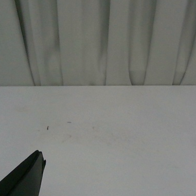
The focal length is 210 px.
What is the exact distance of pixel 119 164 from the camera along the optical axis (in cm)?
41.8

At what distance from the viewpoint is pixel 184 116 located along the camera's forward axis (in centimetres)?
56.0

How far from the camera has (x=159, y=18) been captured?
1.839ft

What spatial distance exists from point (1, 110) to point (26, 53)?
0.189 meters

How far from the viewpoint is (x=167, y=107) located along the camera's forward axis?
1.956 feet

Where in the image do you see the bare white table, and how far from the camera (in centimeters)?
[141,129], 51.3 centimeters

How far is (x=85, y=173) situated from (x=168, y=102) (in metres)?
0.350

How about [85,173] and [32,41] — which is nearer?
[85,173]

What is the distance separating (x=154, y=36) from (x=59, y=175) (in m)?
0.448

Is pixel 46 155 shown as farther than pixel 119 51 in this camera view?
No

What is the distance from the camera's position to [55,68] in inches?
25.83

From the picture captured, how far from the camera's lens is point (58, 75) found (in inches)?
26.41

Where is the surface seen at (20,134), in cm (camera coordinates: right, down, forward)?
(-19.0, 8.9, 49.8)

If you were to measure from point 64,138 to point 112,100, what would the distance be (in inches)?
8.39

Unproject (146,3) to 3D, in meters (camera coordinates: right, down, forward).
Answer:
(0.133, -0.255, 0.561)

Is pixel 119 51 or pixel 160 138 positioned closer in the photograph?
pixel 160 138

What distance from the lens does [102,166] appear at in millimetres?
413

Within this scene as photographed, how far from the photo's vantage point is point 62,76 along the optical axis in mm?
657
